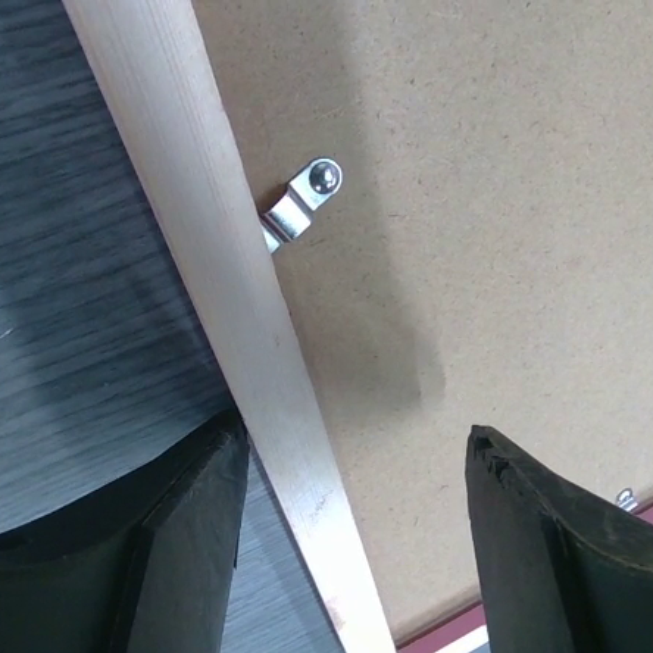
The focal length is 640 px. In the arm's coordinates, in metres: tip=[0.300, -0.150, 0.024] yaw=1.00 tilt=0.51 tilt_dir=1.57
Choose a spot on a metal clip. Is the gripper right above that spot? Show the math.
Metal clip: at (315, 184)
Where the gripper would land: (335, 402)
Error right in the picture ≈ -0.004 m
Error up in the picture ≈ 0.056 m
Picture right, in the arm's axes = (cos(yaw), sin(yaw)) = (cos(1.00), sin(1.00)) = (0.540, 0.841)
Picture up, in the arm's axes = (-sin(yaw), cos(yaw)) = (-0.841, 0.540)
Move = error right × picture right + error up × picture up = -0.004 × (0.540, 0.841) + 0.056 × (-0.841, 0.540) = (-0.049, 0.027) m
New position = tip + move = (0.300, -0.150) + (-0.049, 0.027) = (0.251, -0.123) m
Length of the move = √((-0.049)² + 0.027²) = 0.056 m
Lined up (within 0.02 m)? 0.056 ≥ 0.02, so no
